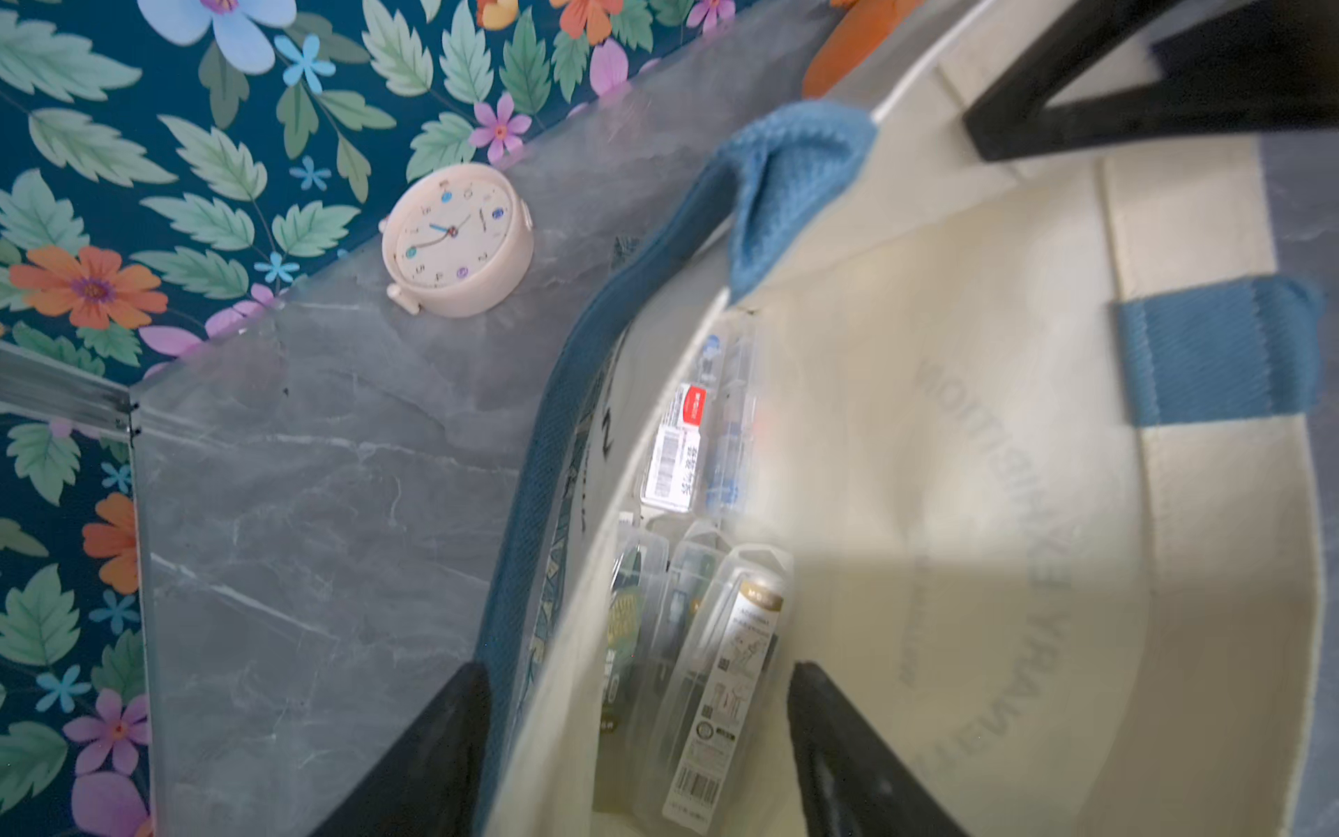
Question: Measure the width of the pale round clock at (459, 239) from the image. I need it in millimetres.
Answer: Around 133 millimetres

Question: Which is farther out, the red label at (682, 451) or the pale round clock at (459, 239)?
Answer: The pale round clock

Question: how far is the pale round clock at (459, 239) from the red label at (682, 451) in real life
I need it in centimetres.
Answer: Around 26.0 centimetres

